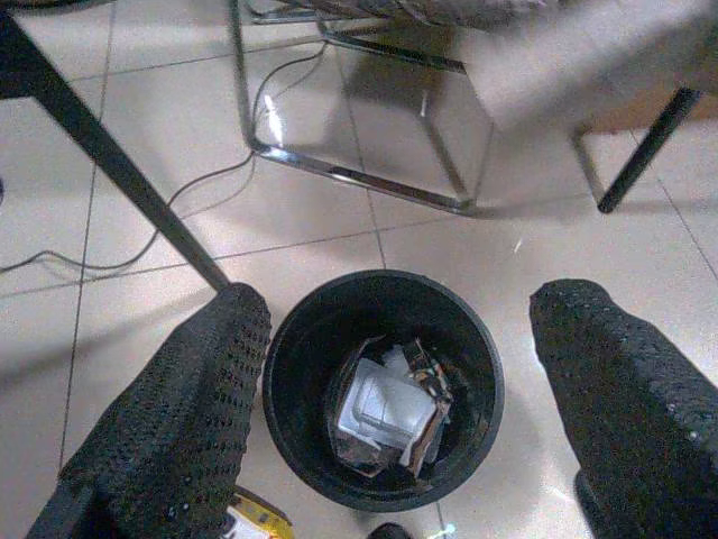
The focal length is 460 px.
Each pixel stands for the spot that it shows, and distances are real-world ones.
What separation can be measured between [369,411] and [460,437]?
134 mm

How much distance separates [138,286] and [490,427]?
653mm

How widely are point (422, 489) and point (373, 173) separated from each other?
0.60 m

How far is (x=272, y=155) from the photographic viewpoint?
92.9cm

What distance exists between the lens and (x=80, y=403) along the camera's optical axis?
744 millimetres

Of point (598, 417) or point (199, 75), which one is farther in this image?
point (199, 75)

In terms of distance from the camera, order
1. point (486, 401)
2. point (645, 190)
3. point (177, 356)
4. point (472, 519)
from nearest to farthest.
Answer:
point (177, 356) < point (486, 401) < point (472, 519) < point (645, 190)

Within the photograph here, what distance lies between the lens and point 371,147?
3.074 ft

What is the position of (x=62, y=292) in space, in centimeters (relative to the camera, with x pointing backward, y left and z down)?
(-82.7, 54.8, 4.6)

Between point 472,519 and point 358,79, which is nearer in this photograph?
point 472,519

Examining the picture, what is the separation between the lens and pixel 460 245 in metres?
0.85

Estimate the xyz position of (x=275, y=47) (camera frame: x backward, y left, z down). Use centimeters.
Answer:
(-106.1, 20.6, -50.9)

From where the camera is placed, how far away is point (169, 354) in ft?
0.24

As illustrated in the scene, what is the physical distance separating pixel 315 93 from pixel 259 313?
3.240ft

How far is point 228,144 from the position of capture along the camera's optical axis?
94.6cm

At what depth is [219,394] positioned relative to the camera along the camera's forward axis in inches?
2.94

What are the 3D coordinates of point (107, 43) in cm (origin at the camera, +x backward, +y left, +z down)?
(-108.5, 61.1, -53.3)

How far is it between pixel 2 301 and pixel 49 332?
0.12 metres

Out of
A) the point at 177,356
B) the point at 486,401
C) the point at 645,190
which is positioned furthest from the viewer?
the point at 645,190

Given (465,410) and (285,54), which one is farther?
(285,54)

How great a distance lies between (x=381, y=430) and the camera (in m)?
0.64

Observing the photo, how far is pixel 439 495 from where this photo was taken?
45.2cm

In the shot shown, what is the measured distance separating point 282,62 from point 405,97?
0.981 feet
